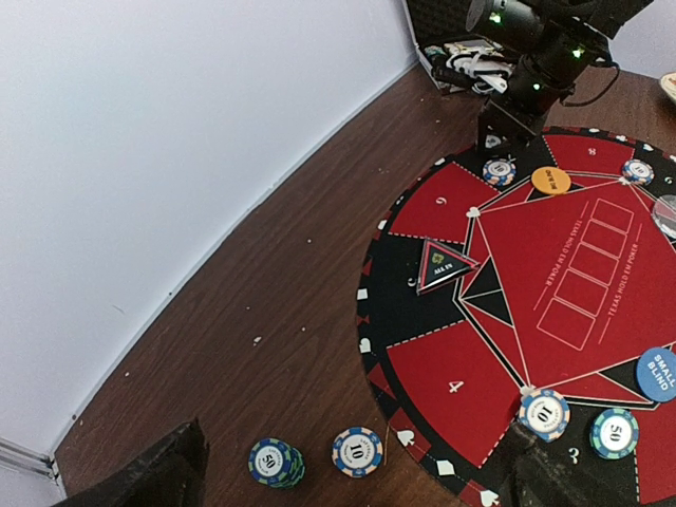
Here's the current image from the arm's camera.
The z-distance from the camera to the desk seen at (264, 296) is 0.408 m.
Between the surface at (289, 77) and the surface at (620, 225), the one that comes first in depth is the surface at (620, 225).
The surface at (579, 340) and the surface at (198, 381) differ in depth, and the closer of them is the surface at (579, 340).
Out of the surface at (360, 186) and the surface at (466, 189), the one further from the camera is the surface at (360, 186).
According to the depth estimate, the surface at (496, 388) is 0.261 m from the camera.
